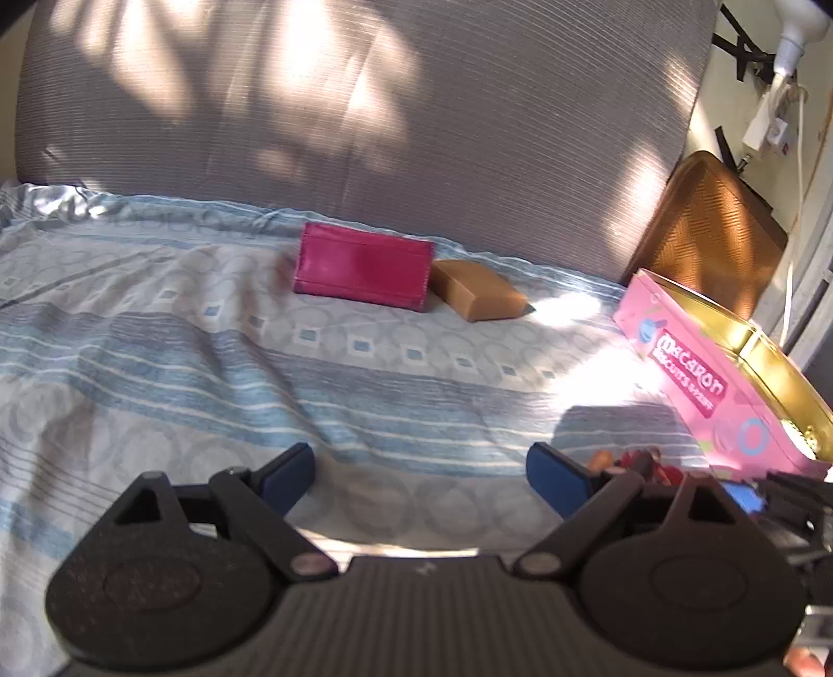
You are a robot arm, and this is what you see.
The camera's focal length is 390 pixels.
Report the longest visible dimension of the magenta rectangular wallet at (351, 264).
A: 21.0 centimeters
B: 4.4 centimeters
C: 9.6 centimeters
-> C
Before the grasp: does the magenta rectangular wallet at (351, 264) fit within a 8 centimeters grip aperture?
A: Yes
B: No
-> A
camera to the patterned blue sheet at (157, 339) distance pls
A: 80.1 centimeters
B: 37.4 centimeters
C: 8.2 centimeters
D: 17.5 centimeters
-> D
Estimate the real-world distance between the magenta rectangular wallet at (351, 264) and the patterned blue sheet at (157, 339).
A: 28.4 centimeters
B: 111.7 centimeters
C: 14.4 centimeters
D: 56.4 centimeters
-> C
